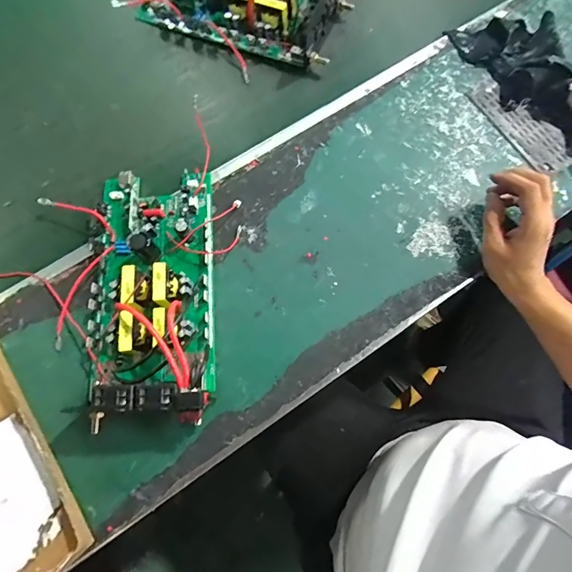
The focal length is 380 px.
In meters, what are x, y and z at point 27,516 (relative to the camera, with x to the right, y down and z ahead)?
(-0.252, 0.225, 0.389)

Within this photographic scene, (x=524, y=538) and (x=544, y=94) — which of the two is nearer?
(x=524, y=538)

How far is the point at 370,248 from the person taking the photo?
45.2 centimetres

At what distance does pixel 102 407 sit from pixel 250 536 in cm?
87.3

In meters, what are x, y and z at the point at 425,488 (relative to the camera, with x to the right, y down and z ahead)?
(0.144, 0.208, 0.395)

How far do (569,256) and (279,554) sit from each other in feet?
3.596

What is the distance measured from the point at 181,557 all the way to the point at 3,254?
86.6 centimetres

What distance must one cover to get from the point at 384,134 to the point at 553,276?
0.818 m

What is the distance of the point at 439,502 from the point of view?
355 millimetres

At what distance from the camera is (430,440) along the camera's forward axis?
1.507 ft

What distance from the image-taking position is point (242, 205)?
1.516ft

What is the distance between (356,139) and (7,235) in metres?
0.654

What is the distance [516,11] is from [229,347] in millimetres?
609

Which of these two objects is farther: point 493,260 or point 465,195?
point 465,195

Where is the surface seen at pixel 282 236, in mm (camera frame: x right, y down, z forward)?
(-3, -60, 455)

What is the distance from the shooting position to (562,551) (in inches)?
8.03

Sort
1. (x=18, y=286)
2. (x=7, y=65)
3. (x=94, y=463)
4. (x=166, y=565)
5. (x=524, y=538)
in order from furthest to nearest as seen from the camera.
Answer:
(x=166, y=565), (x=7, y=65), (x=18, y=286), (x=94, y=463), (x=524, y=538)

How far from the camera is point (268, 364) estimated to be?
42.5 cm

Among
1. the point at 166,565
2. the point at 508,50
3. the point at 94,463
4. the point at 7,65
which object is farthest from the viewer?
the point at 166,565

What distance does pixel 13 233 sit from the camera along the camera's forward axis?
71.4 centimetres

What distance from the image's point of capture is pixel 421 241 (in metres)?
0.449

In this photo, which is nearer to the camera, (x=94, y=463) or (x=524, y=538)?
(x=524, y=538)

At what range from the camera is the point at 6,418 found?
41.1 centimetres
